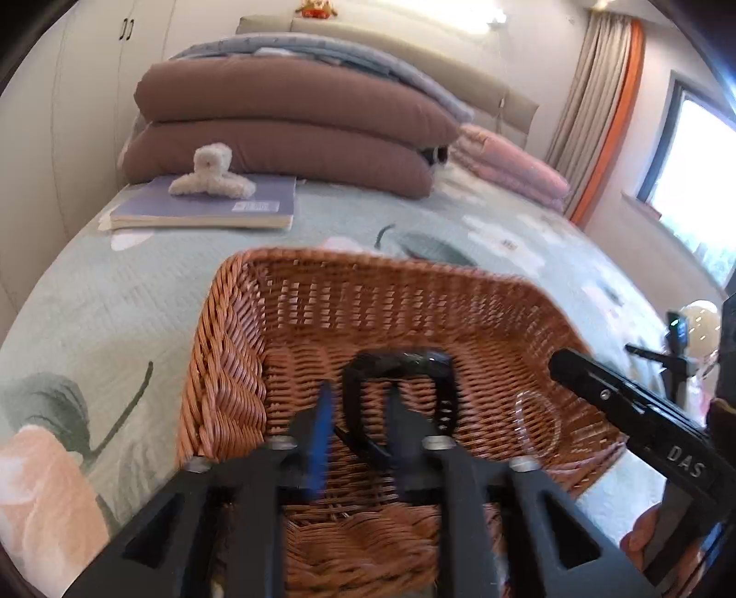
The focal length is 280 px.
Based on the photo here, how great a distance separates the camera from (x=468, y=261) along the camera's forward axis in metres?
0.394

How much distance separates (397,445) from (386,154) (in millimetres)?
518

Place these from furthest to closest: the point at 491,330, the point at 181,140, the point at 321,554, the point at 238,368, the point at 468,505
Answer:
1. the point at 181,140
2. the point at 491,330
3. the point at 238,368
4. the point at 321,554
5. the point at 468,505

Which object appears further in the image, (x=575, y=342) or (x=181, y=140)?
(x=181, y=140)

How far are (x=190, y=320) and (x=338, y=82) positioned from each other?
1.480 feet

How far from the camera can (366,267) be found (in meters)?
0.197

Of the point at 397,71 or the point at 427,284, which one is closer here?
the point at 427,284

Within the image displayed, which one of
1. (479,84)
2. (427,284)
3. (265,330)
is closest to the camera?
(265,330)

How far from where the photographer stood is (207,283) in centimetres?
23.3

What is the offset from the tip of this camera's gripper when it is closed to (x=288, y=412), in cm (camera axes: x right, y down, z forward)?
(-4.4, 2.4, 2.8)

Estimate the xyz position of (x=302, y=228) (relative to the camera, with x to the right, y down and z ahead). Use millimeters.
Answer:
(-75, -108, 341)

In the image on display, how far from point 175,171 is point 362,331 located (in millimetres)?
436

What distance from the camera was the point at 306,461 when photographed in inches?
2.89

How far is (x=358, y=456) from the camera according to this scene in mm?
144

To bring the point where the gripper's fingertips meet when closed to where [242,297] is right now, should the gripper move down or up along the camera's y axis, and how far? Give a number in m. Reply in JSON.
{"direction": "up", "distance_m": 0.045}

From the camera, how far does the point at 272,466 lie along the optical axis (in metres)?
0.068

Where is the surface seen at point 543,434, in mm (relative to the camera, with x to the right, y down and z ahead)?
(151, 100, 185)

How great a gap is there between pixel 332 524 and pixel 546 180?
1517 millimetres

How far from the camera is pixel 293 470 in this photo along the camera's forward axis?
71 millimetres

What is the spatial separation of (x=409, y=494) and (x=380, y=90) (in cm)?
56.5

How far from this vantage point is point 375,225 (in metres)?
0.396

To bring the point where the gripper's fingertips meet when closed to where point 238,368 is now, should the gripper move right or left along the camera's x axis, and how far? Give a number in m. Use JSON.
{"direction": "left", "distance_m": 0.065}

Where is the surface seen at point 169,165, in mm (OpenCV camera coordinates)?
(-330, -254, 352)

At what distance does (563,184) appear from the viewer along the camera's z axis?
42.42 inches

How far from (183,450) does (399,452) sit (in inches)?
3.00

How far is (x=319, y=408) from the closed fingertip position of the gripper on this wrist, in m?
0.035

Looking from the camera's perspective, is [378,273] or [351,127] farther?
[351,127]
